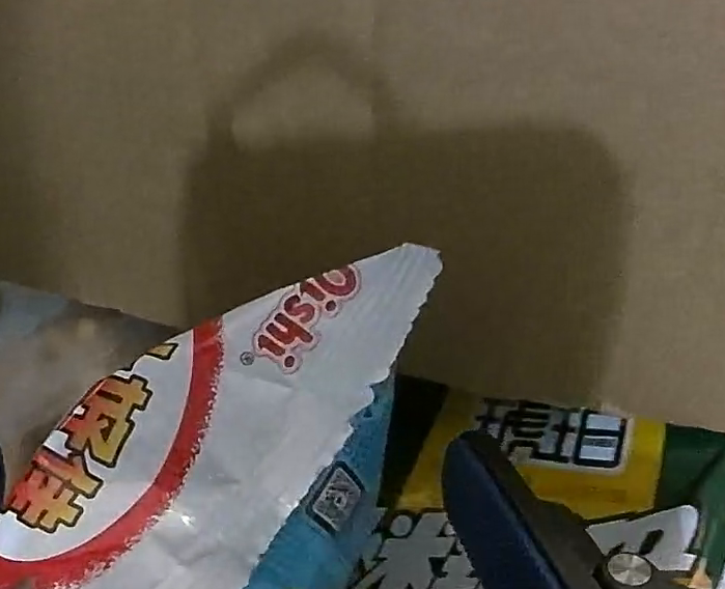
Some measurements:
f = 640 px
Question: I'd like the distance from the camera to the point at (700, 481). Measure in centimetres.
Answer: 12.9 cm.

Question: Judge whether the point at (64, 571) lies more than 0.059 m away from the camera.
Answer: Yes.

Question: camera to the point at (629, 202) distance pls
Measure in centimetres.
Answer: 11.4 cm.

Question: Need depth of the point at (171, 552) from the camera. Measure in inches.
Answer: 3.3 in.

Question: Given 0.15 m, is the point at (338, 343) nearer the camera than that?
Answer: Yes.

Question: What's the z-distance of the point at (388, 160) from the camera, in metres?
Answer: 0.124 m.

